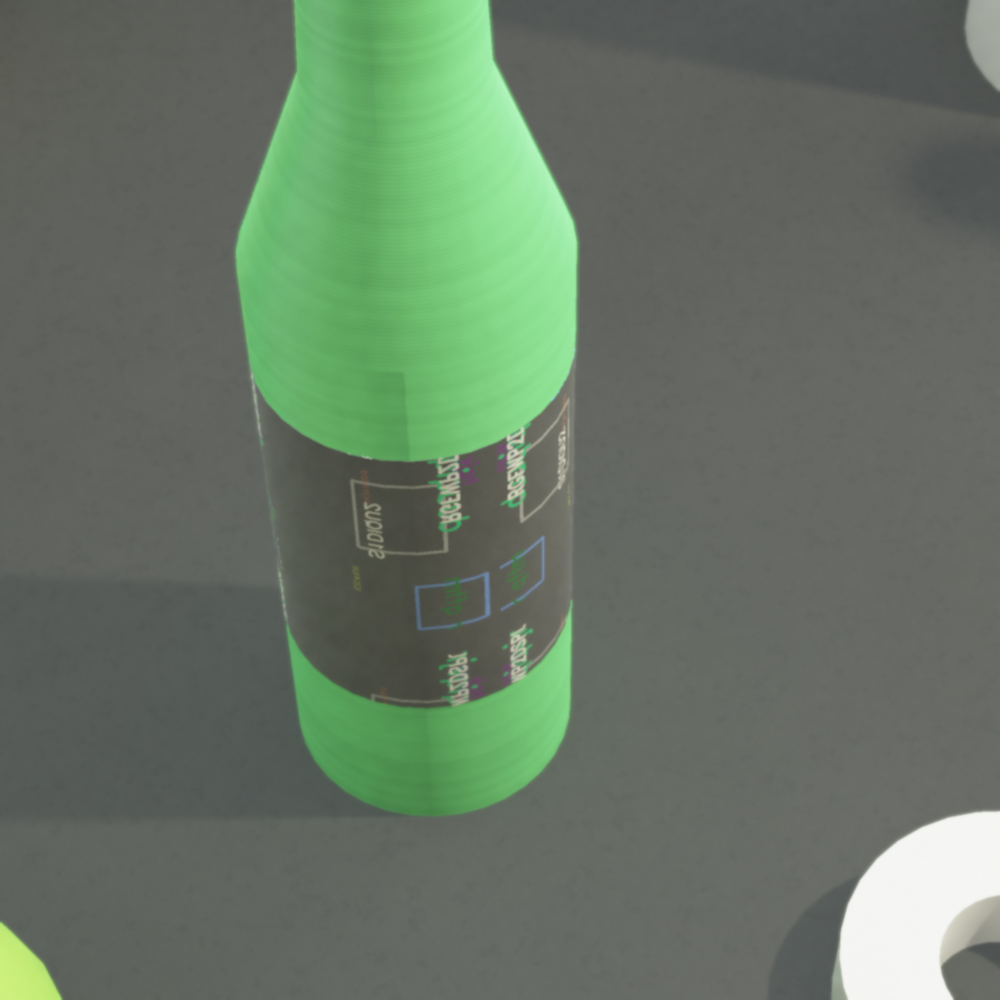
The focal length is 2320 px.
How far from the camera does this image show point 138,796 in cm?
50.0

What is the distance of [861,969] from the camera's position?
0.45m

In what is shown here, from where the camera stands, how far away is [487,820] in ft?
1.62

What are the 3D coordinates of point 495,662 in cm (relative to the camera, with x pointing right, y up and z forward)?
(-0.1, -3.2, 45.9)

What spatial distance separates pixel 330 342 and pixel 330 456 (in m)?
0.03

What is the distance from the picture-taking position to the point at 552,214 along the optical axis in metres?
0.40

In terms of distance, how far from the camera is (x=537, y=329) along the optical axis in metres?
0.40

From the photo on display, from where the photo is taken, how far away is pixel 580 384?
1.889ft

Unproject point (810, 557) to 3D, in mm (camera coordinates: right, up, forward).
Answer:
(72, -13, 539)

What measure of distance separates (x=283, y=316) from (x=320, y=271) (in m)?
0.01

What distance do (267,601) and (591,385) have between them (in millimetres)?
101

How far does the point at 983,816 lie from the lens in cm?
47.1

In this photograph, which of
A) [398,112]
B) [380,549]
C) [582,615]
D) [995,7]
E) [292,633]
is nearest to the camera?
[398,112]

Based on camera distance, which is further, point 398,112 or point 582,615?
point 582,615

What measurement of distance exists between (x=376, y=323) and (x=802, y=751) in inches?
6.66

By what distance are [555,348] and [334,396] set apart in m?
0.04

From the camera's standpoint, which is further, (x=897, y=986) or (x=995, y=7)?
(x=995, y=7)

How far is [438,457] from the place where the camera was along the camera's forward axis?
1.337ft

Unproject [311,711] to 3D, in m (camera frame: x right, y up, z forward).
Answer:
(-0.040, -0.044, 0.489)

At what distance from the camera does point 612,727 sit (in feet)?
1.67

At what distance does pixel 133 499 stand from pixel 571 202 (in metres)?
0.15

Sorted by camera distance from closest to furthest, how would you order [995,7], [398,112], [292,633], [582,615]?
[398,112] → [292,633] → [582,615] → [995,7]

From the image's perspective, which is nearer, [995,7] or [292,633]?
[292,633]
